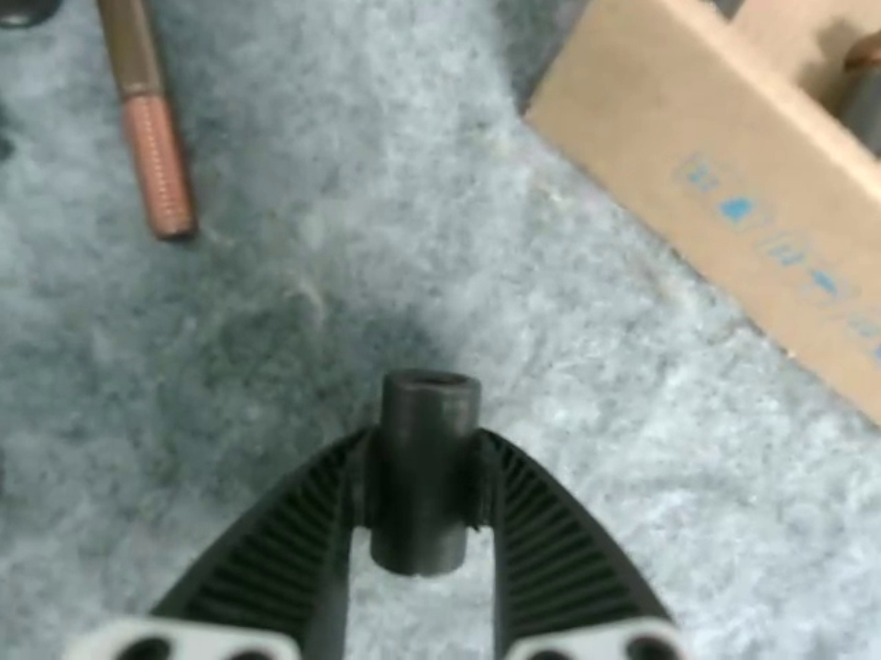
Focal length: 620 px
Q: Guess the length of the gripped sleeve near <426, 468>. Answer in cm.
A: 3.6 cm.
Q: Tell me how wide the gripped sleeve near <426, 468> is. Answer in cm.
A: 2.0 cm.
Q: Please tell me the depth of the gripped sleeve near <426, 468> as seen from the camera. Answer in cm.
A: 10.7 cm.
